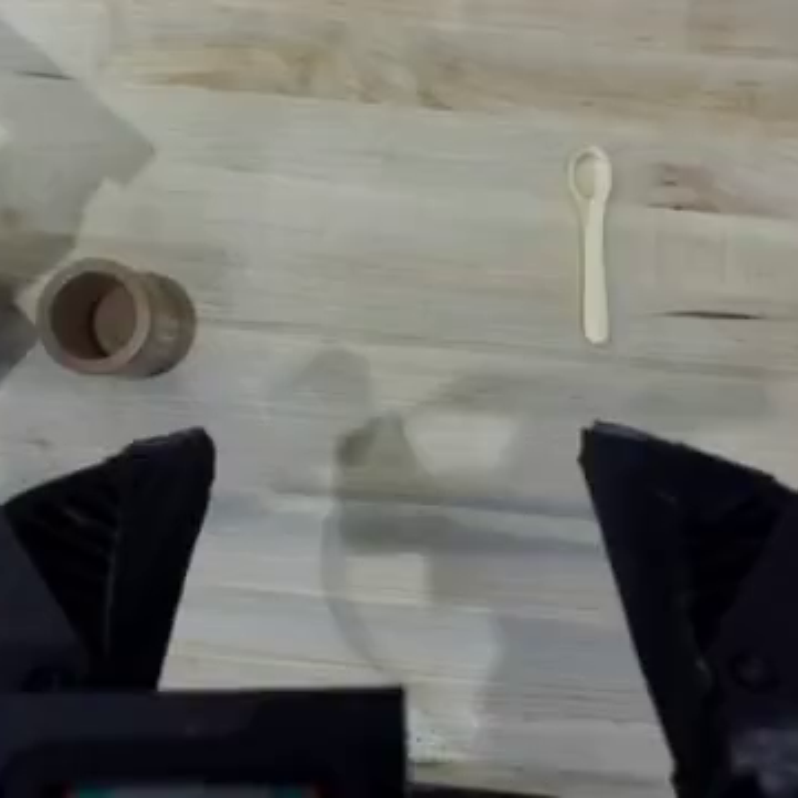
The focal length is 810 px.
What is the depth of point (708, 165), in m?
0.464
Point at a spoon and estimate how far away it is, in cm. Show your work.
Location: (590, 233)
Edge pixels: (589, 147), (589, 342)
Size in the image = 342 - 147 = 195 px
Physical size ≈ 11.2 cm
Distance from the camera = focal length · physical size / size in the image = 810 · 11.2 / 195 = 46.5 cm
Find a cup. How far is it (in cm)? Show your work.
Location: (114, 318)
Edge pixels: (36, 310), (197, 325)
Size in the image = √((197 - 36)² + (325 - 310)²) = 162 px
Physical size ≈ 8.4 cm
Distance from the camera = focal length · physical size / size in the image = 810 · 8.4 / 162 = 42.0 cm
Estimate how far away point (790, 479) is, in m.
0.459
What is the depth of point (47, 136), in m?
0.465
